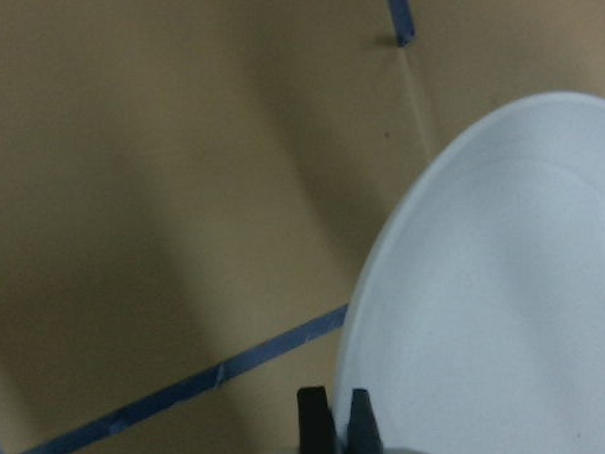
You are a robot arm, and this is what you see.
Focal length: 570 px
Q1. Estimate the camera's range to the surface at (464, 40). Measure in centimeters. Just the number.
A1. 28.0

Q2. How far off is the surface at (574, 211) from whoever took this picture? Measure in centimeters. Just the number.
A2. 23.0

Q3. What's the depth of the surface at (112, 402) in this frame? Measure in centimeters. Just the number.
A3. 26.9

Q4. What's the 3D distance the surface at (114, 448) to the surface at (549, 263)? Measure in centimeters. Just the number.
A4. 21.2

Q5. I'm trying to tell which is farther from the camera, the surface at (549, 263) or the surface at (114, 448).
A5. surface at (114, 448)

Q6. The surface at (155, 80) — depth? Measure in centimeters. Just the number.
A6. 24.7

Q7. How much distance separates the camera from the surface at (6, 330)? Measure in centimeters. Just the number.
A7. 25.0

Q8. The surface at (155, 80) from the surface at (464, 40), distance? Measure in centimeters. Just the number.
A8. 14.9

